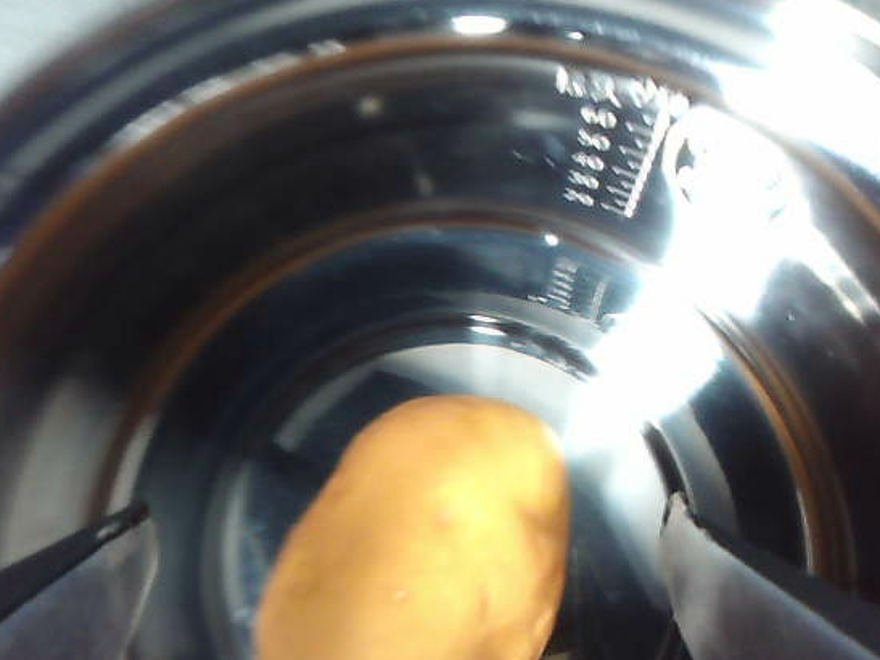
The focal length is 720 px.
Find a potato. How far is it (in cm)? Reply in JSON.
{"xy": [422, 578], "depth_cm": 13.8}
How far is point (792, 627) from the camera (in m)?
0.096
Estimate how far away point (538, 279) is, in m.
0.205
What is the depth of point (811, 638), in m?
0.092
